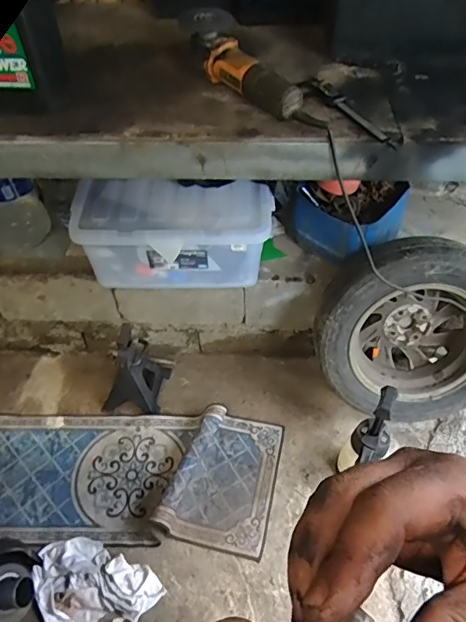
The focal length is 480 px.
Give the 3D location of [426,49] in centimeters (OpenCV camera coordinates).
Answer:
(37.7, -51.0, 94.8)

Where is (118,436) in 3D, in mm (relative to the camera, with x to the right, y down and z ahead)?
(-362, 399, 1537)

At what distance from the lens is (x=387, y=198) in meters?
1.401

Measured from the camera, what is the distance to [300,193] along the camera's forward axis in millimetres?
1409

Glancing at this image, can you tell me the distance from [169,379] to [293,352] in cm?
44.2

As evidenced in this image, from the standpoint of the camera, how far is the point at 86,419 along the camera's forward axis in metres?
1.587

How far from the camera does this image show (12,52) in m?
0.785

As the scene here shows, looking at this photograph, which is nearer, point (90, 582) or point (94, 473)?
point (90, 582)

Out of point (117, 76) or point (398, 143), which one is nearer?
point (398, 143)

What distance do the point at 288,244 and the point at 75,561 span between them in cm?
108.8

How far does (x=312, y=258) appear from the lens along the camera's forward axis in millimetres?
1512

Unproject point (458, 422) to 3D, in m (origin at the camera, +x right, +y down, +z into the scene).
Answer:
(0.696, 0.345, 1.499)

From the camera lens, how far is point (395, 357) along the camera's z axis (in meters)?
1.625

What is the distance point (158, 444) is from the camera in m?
1.517

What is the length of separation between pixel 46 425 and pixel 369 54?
4.570 ft

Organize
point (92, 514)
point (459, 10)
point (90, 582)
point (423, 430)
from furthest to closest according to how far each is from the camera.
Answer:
point (423, 430) > point (92, 514) > point (90, 582) > point (459, 10)

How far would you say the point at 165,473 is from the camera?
145.7 centimetres

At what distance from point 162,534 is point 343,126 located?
111.1cm

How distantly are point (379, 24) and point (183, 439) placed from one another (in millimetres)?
1209

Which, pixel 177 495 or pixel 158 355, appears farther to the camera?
pixel 158 355

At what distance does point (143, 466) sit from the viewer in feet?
4.828

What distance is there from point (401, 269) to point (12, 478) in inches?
50.42

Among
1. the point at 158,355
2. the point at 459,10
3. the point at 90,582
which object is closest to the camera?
the point at 459,10
